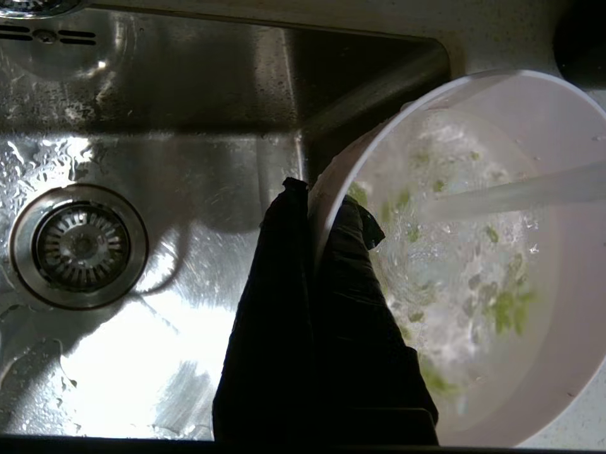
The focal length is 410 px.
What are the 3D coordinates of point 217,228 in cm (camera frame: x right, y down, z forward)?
(-8.7, 0.2, 41.6)

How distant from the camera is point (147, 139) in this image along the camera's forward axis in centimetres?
38.4

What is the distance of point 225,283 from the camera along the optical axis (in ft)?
1.38

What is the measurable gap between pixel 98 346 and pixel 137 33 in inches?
11.00

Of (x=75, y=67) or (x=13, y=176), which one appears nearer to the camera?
(x=75, y=67)

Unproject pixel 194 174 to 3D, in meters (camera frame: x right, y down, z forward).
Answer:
(-0.108, -0.052, 0.406)

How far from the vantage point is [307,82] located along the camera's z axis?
31.9cm

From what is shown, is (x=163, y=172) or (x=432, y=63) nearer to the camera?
(x=432, y=63)

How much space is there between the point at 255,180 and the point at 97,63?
212 millimetres

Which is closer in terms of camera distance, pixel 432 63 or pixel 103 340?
pixel 432 63

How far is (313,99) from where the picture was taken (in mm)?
350

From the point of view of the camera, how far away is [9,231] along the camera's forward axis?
333 millimetres

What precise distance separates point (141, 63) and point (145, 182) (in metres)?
0.15

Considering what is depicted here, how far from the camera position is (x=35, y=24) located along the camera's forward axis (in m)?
0.20

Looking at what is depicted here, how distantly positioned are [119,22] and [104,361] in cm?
29.6

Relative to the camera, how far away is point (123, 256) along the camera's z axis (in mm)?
376

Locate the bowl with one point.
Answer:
(595, 283)

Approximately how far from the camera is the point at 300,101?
13.97 inches
